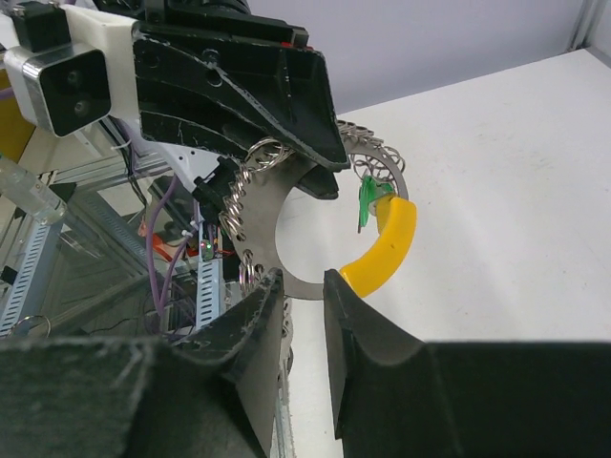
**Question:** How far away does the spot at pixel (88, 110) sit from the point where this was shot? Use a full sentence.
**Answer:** The spot at pixel (88, 110) sits 20.8 centimetres from the camera.

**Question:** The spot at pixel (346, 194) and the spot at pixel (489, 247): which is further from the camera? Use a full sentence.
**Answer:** Of the pair the spot at pixel (346, 194) and the spot at pixel (489, 247), the one farther out is the spot at pixel (346, 194).

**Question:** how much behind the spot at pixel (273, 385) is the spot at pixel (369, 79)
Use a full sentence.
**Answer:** The spot at pixel (369, 79) is farther from the camera than the spot at pixel (273, 385) by 69.8 centimetres.

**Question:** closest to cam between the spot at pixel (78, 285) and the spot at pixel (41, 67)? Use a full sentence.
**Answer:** Comparing the spot at pixel (78, 285) and the spot at pixel (41, 67), the smaller distance from the camera belongs to the spot at pixel (41, 67).

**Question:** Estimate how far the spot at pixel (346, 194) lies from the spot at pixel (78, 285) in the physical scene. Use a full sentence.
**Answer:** The estimated distance from the spot at pixel (346, 194) to the spot at pixel (78, 285) is 67.0 centimetres.

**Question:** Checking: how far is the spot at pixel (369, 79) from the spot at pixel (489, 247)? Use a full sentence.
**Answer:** Between the spot at pixel (369, 79) and the spot at pixel (489, 247), the distance is 46.4 centimetres.

